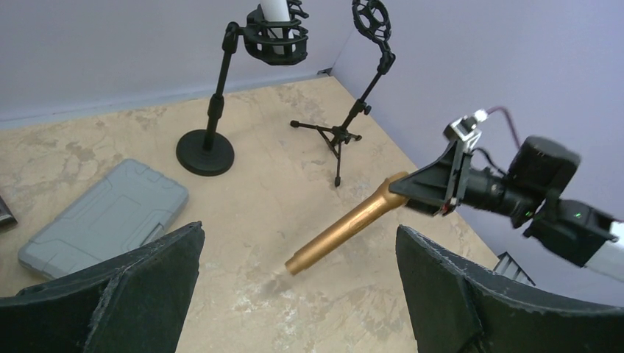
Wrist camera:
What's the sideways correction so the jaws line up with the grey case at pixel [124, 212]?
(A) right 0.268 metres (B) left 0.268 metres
B
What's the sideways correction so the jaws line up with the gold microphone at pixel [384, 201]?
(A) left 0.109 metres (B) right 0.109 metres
B
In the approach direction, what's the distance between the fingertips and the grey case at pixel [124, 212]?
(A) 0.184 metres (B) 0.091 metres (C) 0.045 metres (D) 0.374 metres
A
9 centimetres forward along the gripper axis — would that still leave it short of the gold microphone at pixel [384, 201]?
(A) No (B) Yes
B
